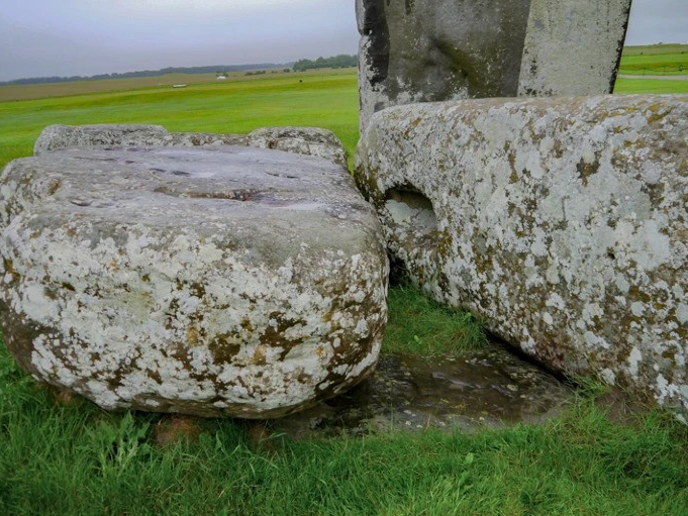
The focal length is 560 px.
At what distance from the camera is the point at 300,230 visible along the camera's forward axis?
2.81 m

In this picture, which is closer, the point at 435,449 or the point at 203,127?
the point at 435,449

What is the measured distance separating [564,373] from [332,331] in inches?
65.8

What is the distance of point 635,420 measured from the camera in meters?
2.98

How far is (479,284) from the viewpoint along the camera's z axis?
4115 mm

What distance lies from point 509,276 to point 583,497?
61.4 inches

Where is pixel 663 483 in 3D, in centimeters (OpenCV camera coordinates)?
(153, 108, 268)

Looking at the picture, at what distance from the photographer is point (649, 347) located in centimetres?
292

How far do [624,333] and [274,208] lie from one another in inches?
81.0

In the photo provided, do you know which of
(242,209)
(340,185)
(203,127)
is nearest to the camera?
(242,209)

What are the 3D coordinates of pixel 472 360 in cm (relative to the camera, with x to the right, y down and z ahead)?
(90, 72, 393)

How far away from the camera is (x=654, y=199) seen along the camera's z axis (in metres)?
2.79

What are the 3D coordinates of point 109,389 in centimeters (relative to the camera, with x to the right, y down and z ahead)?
(-117, 65, 282)

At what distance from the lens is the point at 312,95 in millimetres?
29261

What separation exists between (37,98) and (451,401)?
41.7m

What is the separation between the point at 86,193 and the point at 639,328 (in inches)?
128

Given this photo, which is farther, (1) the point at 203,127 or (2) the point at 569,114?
(1) the point at 203,127

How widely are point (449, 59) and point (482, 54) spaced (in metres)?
0.42

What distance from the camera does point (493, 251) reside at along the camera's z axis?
3.91 m

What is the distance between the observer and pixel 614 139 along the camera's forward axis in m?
2.99

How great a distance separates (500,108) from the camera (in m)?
3.82

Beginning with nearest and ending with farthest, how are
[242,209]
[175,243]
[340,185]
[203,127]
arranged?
[175,243] < [242,209] < [340,185] < [203,127]

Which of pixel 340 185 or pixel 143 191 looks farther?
pixel 340 185
